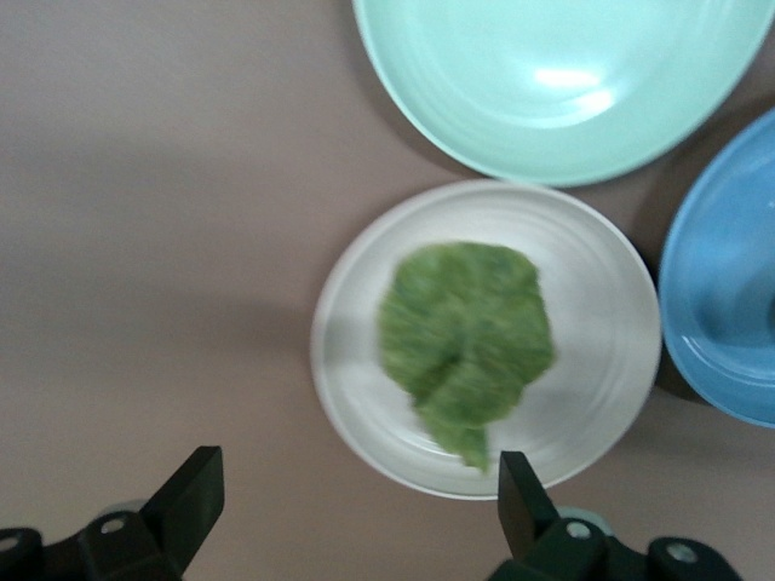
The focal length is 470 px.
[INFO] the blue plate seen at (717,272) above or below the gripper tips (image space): above
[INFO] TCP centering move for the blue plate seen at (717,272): 19.9cm to the right, then 6.6cm up
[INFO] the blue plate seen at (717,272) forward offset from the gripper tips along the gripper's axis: 11.1cm
